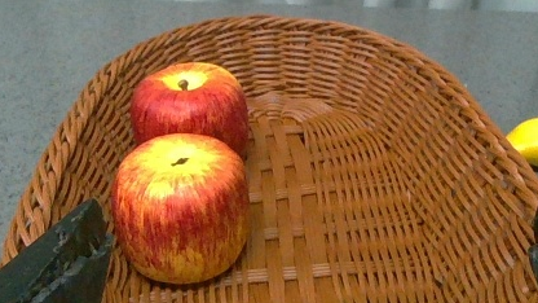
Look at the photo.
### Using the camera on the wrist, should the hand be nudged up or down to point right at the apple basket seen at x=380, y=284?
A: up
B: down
B

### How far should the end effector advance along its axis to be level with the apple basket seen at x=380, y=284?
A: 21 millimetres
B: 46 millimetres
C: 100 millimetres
C

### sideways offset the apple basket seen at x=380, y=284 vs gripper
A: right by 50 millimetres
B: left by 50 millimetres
A

